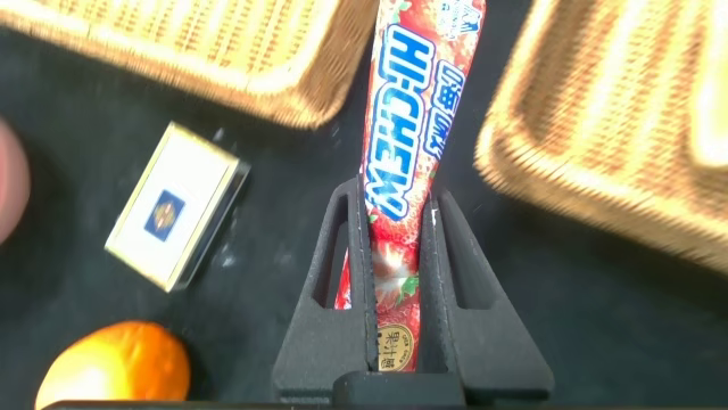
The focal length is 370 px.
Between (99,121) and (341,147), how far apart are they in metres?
0.198

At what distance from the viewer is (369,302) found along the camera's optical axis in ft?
0.302

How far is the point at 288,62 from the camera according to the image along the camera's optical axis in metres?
0.259

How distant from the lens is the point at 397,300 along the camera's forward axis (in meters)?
0.125

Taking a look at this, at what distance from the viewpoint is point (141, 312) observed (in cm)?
26.6

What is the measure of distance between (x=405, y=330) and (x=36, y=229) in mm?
313

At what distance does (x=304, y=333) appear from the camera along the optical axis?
3.35 inches

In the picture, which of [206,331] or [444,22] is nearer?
[444,22]

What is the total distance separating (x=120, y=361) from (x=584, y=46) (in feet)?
1.070

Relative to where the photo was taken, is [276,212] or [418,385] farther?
[276,212]

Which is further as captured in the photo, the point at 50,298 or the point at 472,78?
the point at 50,298

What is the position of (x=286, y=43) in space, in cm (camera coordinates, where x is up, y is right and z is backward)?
(11.7, -5.3, -26.1)

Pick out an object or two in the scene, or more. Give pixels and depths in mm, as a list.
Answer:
- Hi-Chew candy stick (411,171): 114 mm

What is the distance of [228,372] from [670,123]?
0.314 meters

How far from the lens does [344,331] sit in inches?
3.35

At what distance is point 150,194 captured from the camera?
0.252 m

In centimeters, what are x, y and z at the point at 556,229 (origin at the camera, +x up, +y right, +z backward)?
(-1.2, 11.7, -22.1)

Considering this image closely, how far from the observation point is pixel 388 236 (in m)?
0.119
